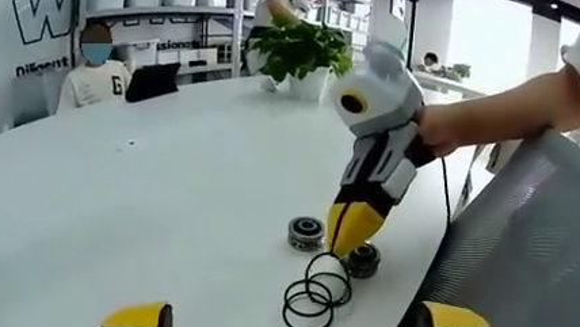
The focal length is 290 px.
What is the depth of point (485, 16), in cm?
411.1
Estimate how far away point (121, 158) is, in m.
0.47
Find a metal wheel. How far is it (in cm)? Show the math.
Pixel: (306, 232)
Edges: (305, 216), (305, 251)
Size in the image = 251 - 216 = 35 px
Actual size ≈ 4.0 cm
Distance = focal length * actual size / size in the image = 290 * 4.0 / 35 = 33.1 cm
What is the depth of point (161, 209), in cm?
34.6
